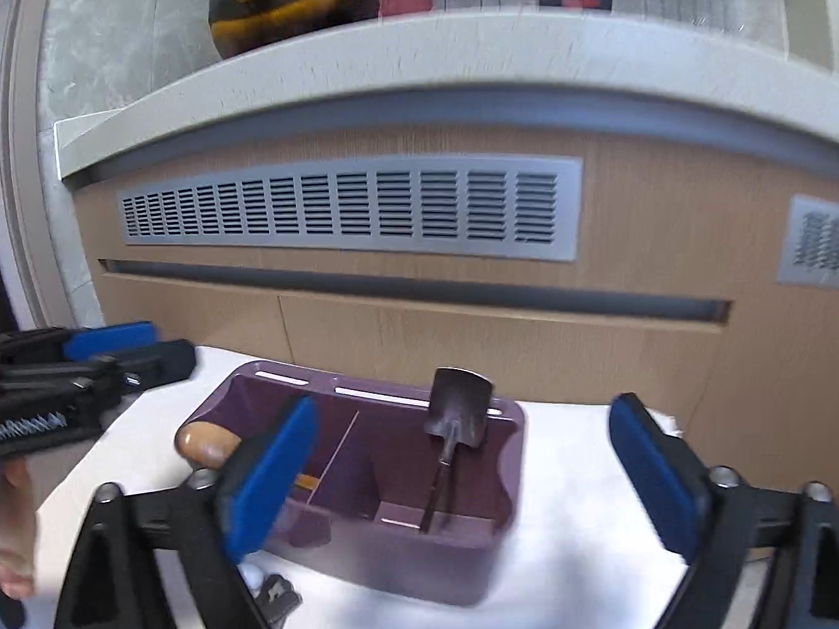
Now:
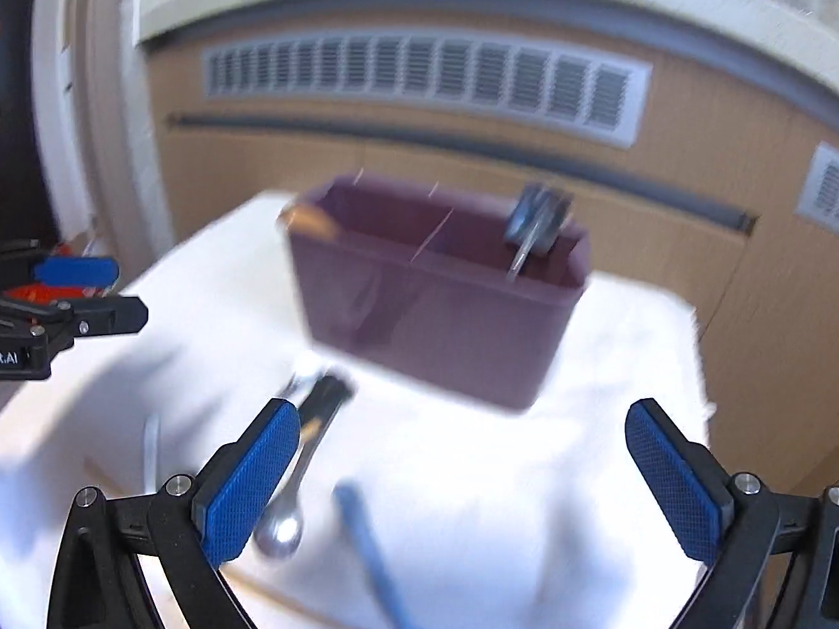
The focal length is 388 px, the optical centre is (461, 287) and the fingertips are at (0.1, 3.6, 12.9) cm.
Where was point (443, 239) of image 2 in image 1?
[355, 449]
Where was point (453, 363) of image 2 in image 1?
[391, 578]
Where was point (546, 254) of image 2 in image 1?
[477, 447]
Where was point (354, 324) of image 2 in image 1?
[285, 526]
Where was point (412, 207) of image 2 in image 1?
[319, 403]
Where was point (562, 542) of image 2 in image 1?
out of view
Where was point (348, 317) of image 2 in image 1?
[276, 521]
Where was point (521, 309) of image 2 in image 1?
[449, 550]
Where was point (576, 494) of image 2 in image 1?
out of view
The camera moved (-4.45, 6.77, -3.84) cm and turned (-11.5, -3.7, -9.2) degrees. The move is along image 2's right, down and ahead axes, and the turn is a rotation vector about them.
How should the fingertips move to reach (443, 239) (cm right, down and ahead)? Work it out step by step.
Match in image 1: (355, 449)
Lens distortion: too large to triangulate
Depth ≈ 26.7 cm
Right of the camera = (x − centre x) × depth / focal length = (443 − 461) × 26.7 / 388 = -1.2 cm
Down from the camera = (y − centre y) × depth / focal length = (239 − 287) × 26.7 / 388 = -3.3 cm
Offset = (right, down, depth) − fingertips = (-1.2, -3.3, 26.7) − (0.1, 3.6, 12.9) = (-1.3, -6.9, 13.8) cm
If I closed now, would that point be between the fingertips? no
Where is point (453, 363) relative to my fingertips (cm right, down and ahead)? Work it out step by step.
Match in image 1: (391, 578)
Lens distortion: too large to triangulate
Depth ≈ 23.4 cm
Right of the camera = (x − centre x) × depth / focal length = (453 − 461) × 23.4 / 388 = -0.5 cm
Down from the camera = (y − centre y) × depth / focal length = (363 − 287) × 23.4 / 388 = 4.6 cm
Offset = (right, down, depth) − fingertips = (-0.5, 4.6, 23.4) − (0.1, 3.6, 12.9) = (-0.6, 1.0, 10.5) cm
If I closed now, would that point be between the fingertips? no
